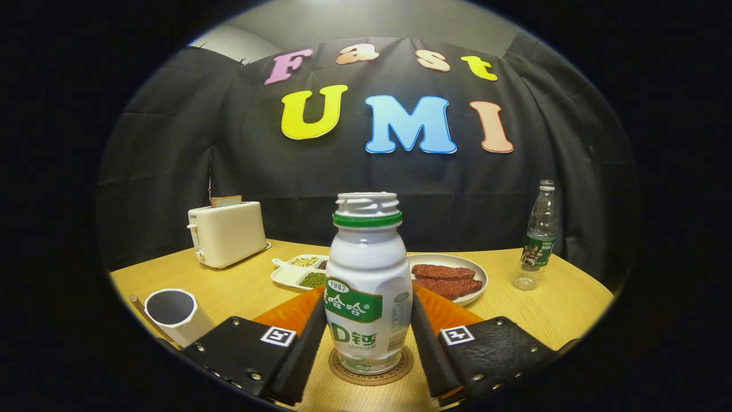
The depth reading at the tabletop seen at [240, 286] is 0.262 m.
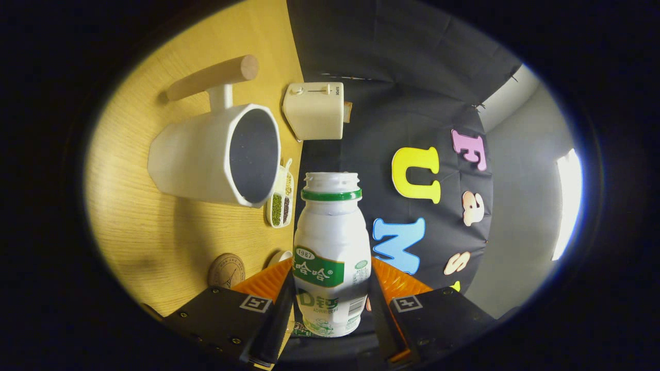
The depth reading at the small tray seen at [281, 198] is 0.341 m.
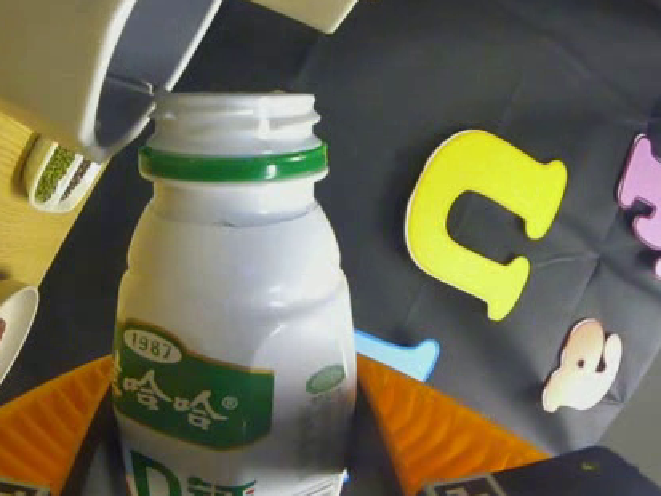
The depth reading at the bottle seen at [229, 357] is 0.091 m.
